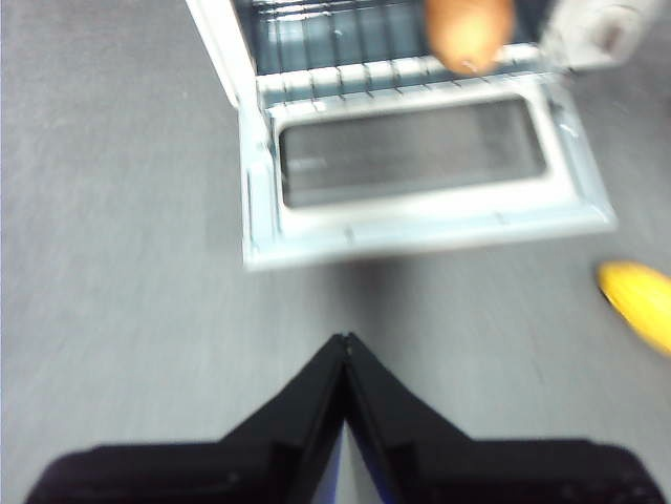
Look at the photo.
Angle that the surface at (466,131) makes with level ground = 1 deg
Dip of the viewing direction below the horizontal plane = 70 deg
